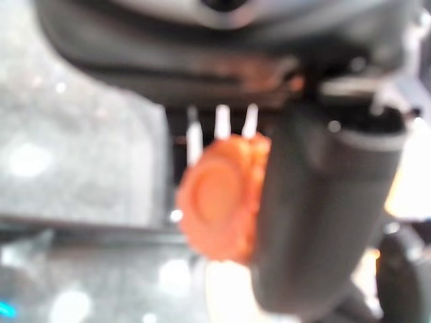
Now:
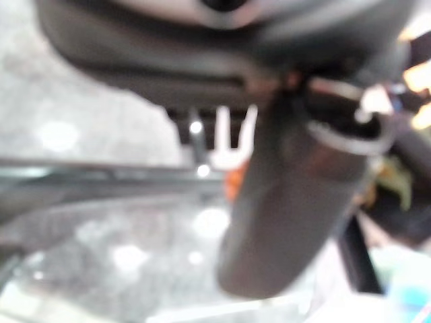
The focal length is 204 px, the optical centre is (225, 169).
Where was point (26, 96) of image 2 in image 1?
[1, 123]
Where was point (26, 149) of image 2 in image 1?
out of view
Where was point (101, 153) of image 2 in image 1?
[65, 190]
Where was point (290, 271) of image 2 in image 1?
on the gripper
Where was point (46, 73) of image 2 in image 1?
[30, 104]
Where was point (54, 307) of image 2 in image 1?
out of view
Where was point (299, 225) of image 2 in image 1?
on the gripper
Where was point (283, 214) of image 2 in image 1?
on the gripper
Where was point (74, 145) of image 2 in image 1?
[38, 178]
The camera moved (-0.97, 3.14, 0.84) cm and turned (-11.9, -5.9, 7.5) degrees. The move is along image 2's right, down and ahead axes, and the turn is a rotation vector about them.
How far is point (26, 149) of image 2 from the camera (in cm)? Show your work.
In image 1: out of view, so can't triangulate
Estimated depth ≈ 42.7 cm
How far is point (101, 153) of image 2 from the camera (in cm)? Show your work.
In image 1: (65, 190)
Lens distortion: small
With the camera's turn undone = (65, 190) rotated by (11.9, 5.9, -7.5) degrees = (99, 165)
Parallax in y = 165 − 153 = 12 px
Pixels from centre = 165 − 169 = -4 px
Depth = (focal length × move down − pixels from centre × move ahead) / parallax = (204 × 3.14 − (-4) × 0.84) / 12 = (640.56 − (-3.36)) / 12 = 643.92 / 12 = 53.7 cm
